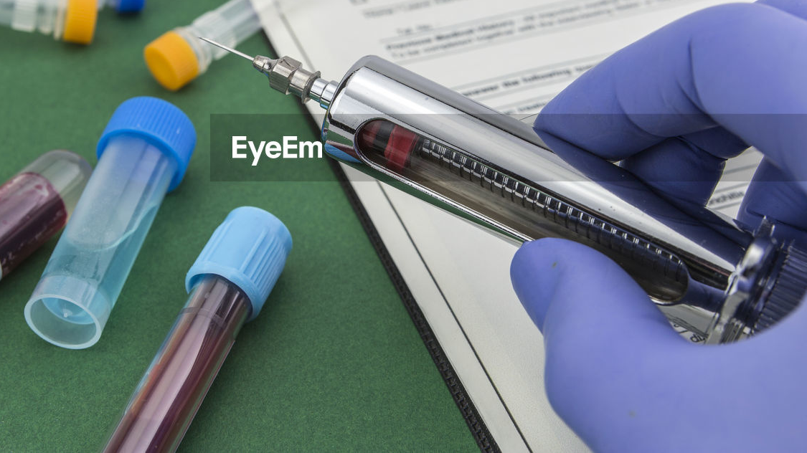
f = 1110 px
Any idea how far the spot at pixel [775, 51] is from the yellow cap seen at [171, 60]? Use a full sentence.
Taking depth into account, the spot at pixel [775, 51] and the yellow cap seen at [171, 60] are 13.7 centimeters apart.
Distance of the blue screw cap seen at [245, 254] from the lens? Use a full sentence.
The scene depth at the blue screw cap seen at [245, 254] is 22.6 centimeters.
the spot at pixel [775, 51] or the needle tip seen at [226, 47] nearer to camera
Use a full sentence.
Of the spot at pixel [775, 51] and the needle tip seen at [226, 47], the one in front from the camera's view is the spot at pixel [775, 51].
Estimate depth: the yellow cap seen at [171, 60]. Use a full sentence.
Relative to the camera, the yellow cap seen at [171, 60] sits at a depth of 26.5 centimeters.
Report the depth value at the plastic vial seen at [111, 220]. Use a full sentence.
The plastic vial seen at [111, 220] sits 23.5 centimeters from the camera.
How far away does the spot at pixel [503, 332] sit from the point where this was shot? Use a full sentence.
From where the picture was taken, the spot at pixel [503, 332] is about 23.0 centimeters away.
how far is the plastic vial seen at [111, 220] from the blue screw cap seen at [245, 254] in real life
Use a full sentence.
The direct distance between the blue screw cap seen at [245, 254] and the plastic vial seen at [111, 220] works out to 3.1 centimeters.
